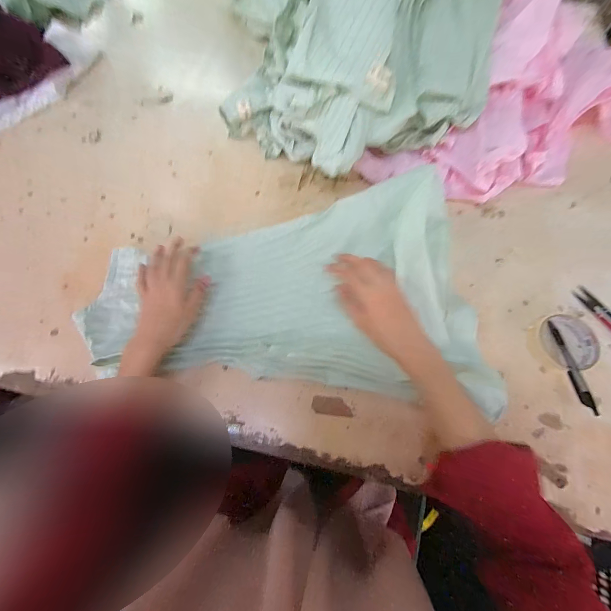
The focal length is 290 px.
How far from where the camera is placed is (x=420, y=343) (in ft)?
1.10

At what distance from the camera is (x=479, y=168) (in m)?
0.47

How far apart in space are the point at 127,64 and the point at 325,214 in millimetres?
627

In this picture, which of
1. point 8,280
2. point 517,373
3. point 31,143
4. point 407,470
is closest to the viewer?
point 407,470

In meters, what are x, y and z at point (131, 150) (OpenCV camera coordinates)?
(-0.340, -0.303, 0.562)

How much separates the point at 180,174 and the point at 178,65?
33.6 cm

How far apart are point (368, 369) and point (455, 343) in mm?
129

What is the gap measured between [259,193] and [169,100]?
12.75 inches

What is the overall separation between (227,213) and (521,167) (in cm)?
53.5

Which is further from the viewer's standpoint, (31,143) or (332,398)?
(31,143)

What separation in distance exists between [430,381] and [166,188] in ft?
1.78

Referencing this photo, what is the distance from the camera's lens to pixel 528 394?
0.40 meters

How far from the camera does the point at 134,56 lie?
66.7 centimetres

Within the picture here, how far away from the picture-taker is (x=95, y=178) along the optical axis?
536 millimetres

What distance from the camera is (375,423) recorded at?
0.39m

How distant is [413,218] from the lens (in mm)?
384

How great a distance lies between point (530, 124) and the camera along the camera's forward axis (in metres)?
0.53

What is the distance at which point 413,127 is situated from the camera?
0.51m

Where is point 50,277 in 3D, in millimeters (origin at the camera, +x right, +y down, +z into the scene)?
(-408, -45, 460)

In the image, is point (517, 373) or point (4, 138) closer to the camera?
point (517, 373)

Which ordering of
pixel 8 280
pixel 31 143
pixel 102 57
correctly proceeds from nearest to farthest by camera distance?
pixel 8 280
pixel 31 143
pixel 102 57

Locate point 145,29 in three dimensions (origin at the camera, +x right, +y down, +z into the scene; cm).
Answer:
(-39.6, -68.2, 71.1)
